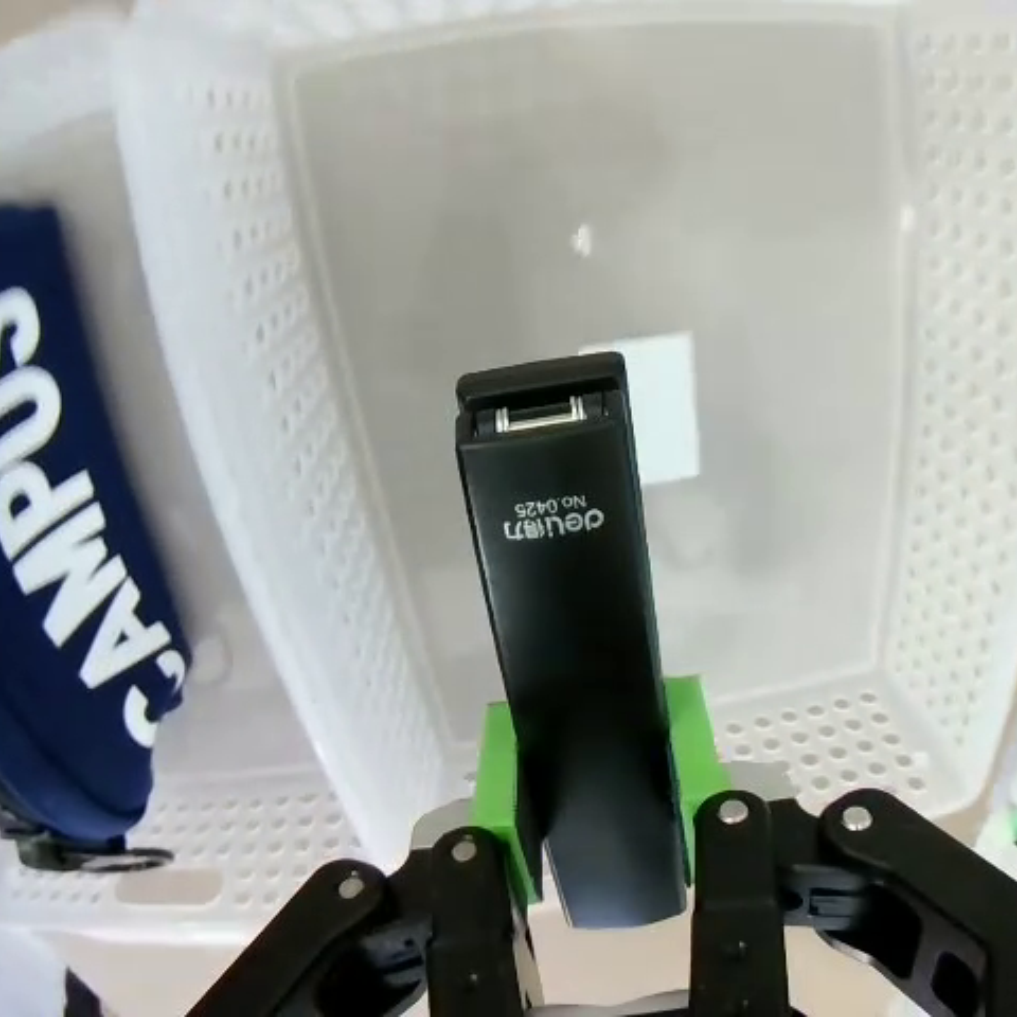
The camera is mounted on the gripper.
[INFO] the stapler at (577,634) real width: 2.7 centimetres.
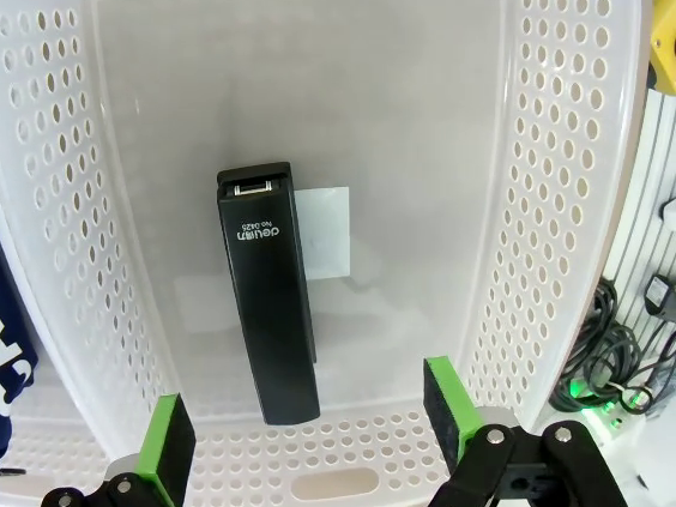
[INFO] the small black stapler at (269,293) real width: 2.9 centimetres.
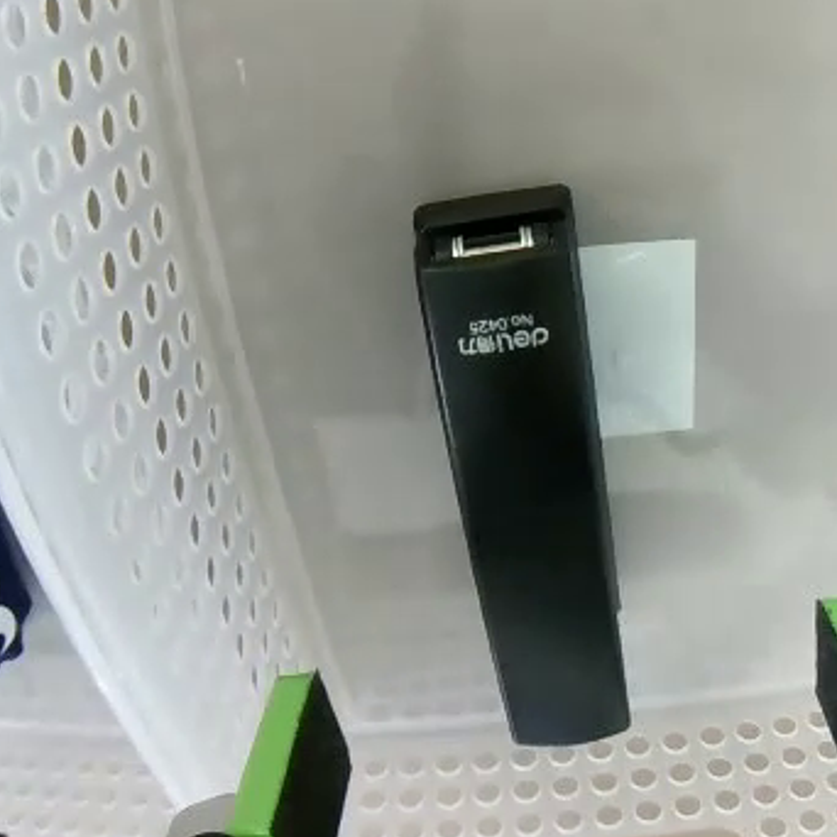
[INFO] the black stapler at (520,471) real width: 2.8 centimetres.
